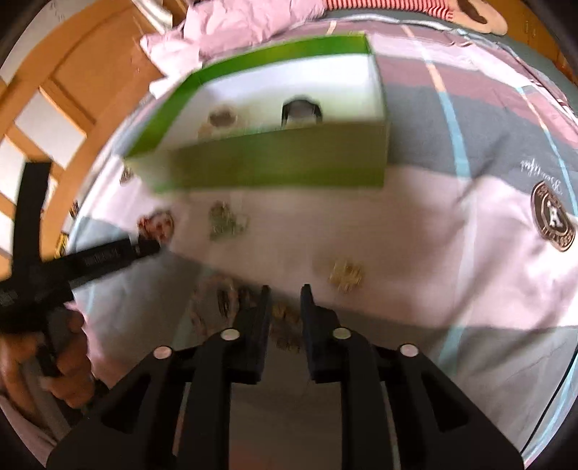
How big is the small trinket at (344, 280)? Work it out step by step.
Real span ≈ 2.2 cm
Endpoints: (341, 291), (351, 262)
Span in the image = √((351 - 341)² + (291 - 262)²) = 31 px
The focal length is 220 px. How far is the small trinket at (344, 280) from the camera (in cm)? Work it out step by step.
Distance from the camera = focal length · real span / span in the image = 220 · 2.2 / 31 = 15.6 cm
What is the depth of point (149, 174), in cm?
21.5
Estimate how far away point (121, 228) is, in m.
0.267
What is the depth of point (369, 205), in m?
0.168
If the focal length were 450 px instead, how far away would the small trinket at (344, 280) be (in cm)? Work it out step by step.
Distance from the camera = focal length · real span / span in the image = 450 · 2.2 / 31 = 31.9 cm
